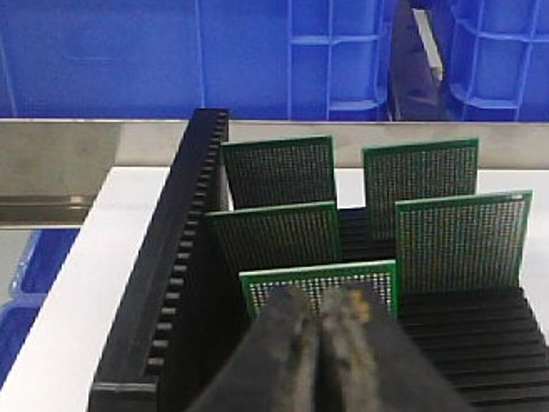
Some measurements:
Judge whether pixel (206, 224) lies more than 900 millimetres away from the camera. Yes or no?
No.
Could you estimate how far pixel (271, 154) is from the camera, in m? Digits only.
0.44
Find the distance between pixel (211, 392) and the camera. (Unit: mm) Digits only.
91
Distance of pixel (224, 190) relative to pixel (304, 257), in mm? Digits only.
69
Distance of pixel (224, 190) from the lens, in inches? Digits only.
18
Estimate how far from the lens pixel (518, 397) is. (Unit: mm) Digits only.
340
